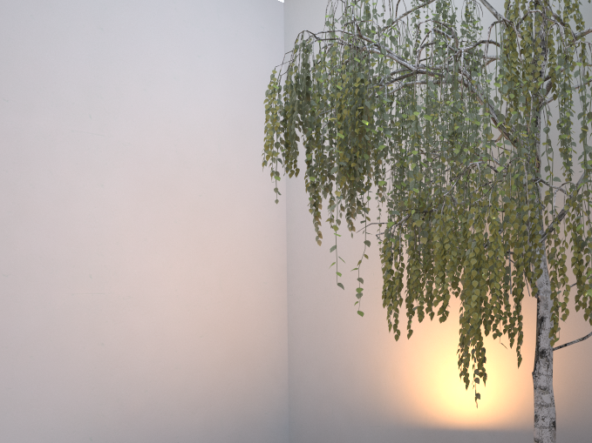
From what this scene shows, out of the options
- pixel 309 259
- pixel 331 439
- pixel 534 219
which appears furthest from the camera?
pixel 309 259

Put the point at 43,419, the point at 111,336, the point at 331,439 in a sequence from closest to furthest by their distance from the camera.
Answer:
1. the point at 43,419
2. the point at 111,336
3. the point at 331,439

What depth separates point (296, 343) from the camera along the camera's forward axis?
5230mm

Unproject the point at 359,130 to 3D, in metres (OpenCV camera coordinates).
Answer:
(0.22, -0.33, 2.77)

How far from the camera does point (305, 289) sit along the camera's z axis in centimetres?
521

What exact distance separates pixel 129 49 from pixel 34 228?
3.90 ft

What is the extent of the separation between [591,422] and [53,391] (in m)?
2.80

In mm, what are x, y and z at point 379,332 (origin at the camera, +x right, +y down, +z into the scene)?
(506, 692, 4664)

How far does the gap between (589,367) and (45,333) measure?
111 inches

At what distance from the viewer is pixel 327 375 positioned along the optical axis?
4.97 metres

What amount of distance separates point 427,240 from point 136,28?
9.30 feet

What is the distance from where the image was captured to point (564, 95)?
7.83 ft

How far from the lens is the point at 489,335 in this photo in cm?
403

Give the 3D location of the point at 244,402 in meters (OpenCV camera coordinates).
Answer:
(-0.32, 1.18, 5.01)

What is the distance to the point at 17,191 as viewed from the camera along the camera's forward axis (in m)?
4.32

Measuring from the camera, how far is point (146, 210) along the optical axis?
4756 mm

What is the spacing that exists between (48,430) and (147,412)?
0.53 m

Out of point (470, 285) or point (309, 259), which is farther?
point (309, 259)

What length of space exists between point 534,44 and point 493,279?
3.09ft

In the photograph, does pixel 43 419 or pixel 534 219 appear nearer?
pixel 534 219

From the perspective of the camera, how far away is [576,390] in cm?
357

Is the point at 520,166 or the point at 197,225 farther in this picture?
the point at 197,225

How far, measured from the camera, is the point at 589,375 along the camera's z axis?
3524mm
